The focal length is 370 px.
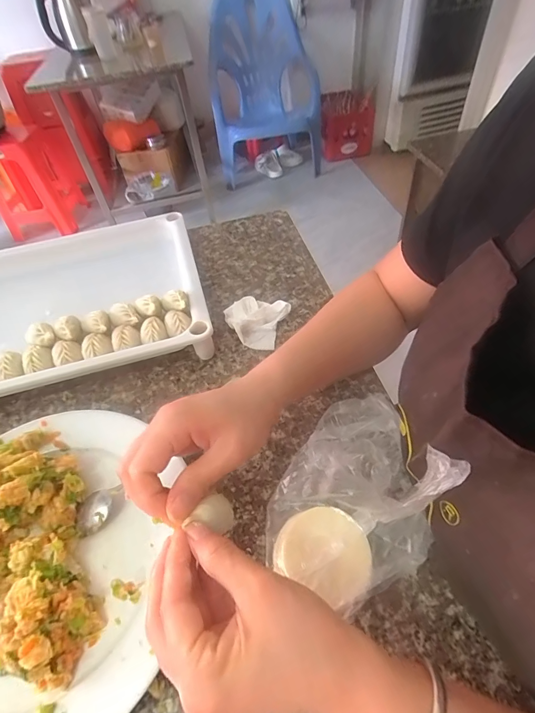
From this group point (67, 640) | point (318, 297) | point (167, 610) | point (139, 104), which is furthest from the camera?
point (139, 104)

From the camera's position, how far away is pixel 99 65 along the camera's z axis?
1.70m

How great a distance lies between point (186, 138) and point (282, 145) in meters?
0.58

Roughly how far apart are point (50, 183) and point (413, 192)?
72.68 inches

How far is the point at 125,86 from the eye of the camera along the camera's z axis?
190.3 centimetres

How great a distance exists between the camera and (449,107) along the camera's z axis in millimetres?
2081

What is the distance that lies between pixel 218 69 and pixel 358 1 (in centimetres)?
88.7

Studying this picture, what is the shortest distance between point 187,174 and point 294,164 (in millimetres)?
652

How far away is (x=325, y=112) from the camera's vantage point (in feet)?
7.29

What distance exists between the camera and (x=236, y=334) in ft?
1.45

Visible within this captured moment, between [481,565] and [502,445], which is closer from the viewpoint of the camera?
[502,445]

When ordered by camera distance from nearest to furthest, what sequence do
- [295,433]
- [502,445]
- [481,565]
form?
[502,445] < [481,565] < [295,433]

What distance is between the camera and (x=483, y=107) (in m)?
1.44

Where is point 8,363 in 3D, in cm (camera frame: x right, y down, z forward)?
(-26.4, 0.7, 38.1)

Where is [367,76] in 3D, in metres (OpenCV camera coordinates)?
(0.599, -1.680, 2.247)

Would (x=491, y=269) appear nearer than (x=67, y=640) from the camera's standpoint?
Yes

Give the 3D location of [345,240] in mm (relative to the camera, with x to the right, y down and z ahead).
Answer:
(365, -544, 1760)

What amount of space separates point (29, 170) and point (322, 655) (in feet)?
7.83

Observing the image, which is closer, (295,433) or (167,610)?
(167,610)

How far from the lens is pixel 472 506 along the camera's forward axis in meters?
0.21

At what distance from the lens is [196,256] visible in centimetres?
54.7

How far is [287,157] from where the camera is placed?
2293mm

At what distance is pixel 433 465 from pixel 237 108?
2483 mm
